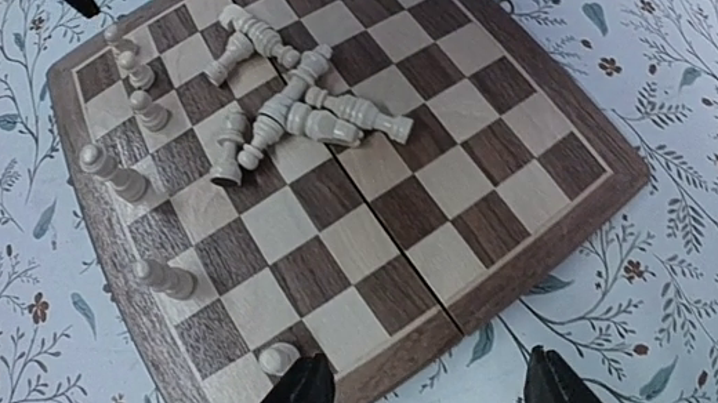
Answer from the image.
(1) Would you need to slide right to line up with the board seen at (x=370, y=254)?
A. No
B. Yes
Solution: A. No
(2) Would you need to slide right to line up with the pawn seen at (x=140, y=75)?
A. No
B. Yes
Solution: A. No
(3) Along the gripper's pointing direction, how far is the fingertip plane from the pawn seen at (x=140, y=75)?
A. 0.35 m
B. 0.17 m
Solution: B. 0.17 m
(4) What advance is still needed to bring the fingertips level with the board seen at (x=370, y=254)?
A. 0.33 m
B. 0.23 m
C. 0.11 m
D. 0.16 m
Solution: C. 0.11 m
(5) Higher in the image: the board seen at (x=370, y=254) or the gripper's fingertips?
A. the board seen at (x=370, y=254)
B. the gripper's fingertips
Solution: A. the board seen at (x=370, y=254)
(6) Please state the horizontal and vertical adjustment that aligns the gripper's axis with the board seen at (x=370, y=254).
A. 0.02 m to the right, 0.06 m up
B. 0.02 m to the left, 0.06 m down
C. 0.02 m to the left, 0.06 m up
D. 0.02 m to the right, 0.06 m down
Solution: B. 0.02 m to the left, 0.06 m down
